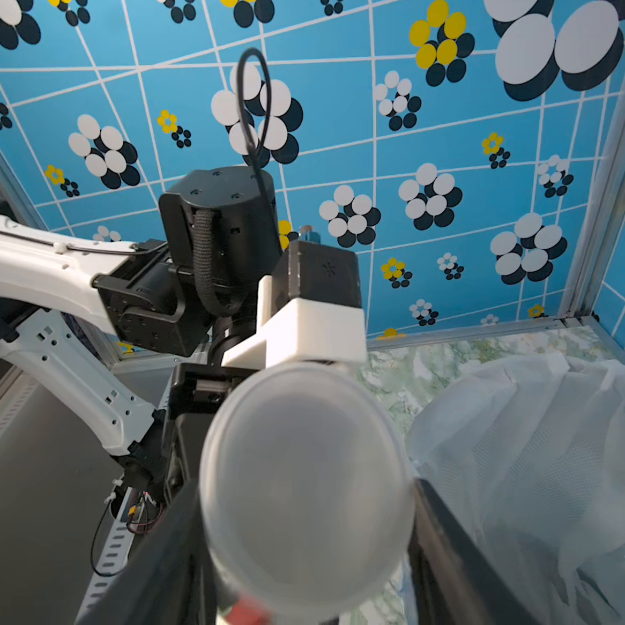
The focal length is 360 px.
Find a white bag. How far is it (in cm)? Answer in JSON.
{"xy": [618, 496], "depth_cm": 31.0}
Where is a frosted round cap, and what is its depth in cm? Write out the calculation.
Pixel: (304, 469)
Edges: (201, 505), (411, 477)
Span in the image = √((411 - 201)² + (505 - 477)²) = 212 px
Actual span ≈ 5.2 cm
Distance from the camera = focal length × actual span / span in the image = 360 × 5.2 / 212 = 8.8 cm
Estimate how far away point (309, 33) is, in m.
0.489
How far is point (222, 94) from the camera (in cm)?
53.4
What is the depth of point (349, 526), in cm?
8.9
